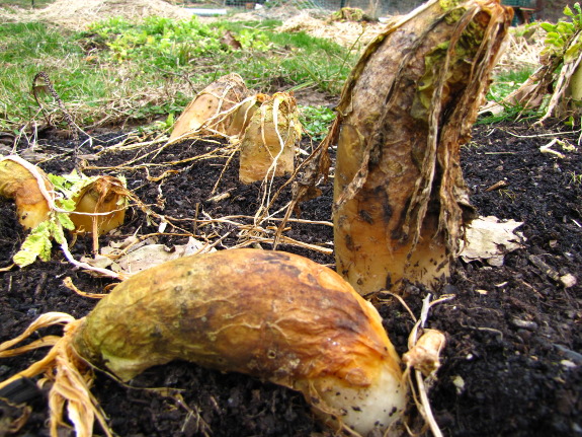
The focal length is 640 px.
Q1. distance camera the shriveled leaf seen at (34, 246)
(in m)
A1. 0.604m

